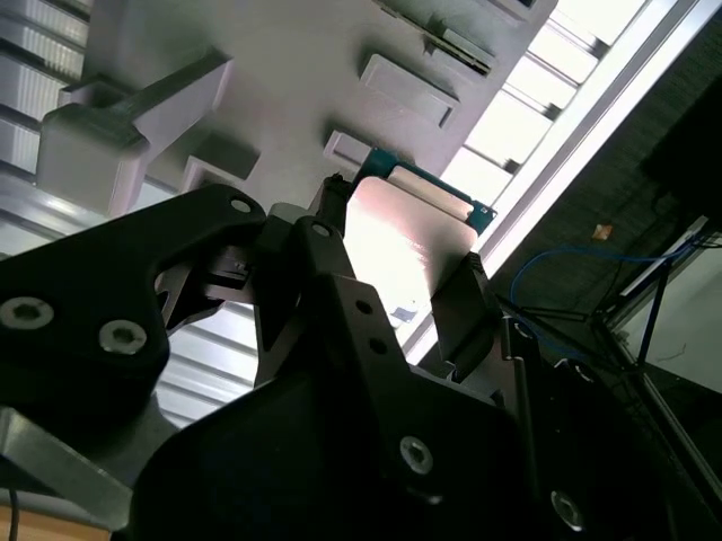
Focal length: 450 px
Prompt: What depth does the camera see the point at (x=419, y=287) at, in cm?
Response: 15.6 cm

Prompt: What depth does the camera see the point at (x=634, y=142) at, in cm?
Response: 111.2 cm

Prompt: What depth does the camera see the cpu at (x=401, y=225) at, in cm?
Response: 14.8 cm

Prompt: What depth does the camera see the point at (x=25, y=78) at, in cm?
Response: 26.1 cm

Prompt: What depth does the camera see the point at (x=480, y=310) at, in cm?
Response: 13.2 cm

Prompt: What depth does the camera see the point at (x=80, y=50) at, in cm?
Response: 25.2 cm

